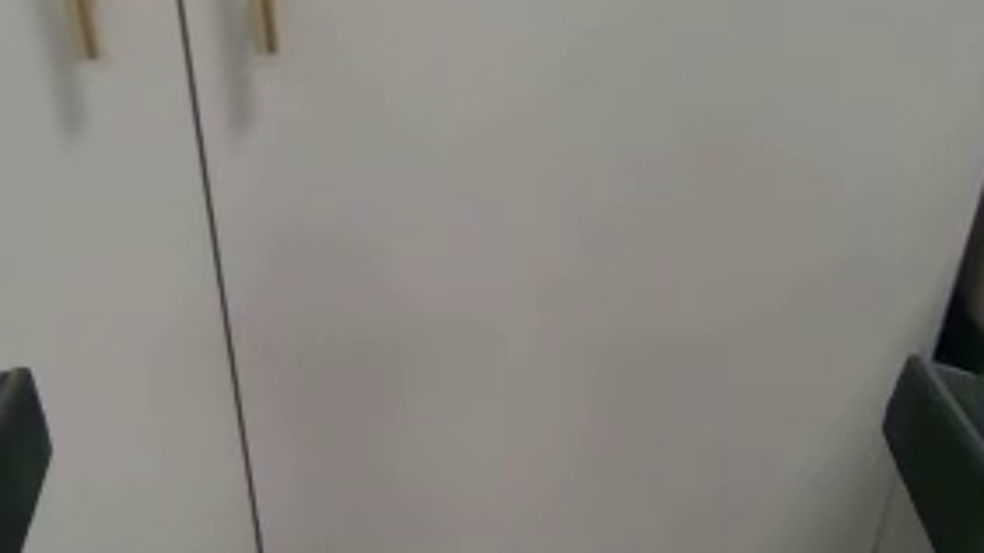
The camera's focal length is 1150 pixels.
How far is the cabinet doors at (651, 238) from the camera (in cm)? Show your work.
Physical span: about 40.4 cm
Opposite edges: (222, 238), (961, 238)
Apparent span = 961 - 222 = 739 px
Depth = focal length * physical span / apparent span = 1150 * 40.4 / 739 = 62.9 cm
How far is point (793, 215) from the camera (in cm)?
61.4
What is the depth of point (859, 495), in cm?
73.7
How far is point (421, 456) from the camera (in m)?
0.709
